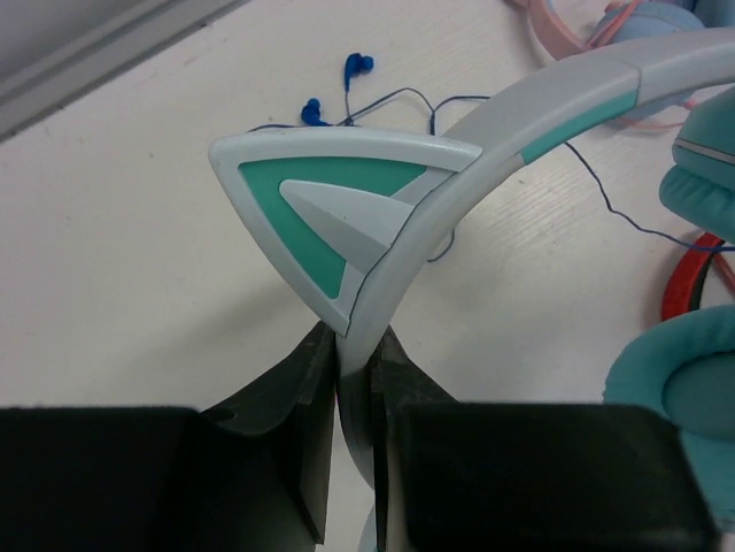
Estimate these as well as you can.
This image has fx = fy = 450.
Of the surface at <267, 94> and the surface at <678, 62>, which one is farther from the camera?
the surface at <267, 94>
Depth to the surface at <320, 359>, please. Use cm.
11.0 cm
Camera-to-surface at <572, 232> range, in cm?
38.6 cm
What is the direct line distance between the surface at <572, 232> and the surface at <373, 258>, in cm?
33.4 cm
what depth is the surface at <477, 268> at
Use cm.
38.4 cm
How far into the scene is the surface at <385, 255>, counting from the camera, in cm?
10.2 cm
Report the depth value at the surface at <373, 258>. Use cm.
10.3 cm
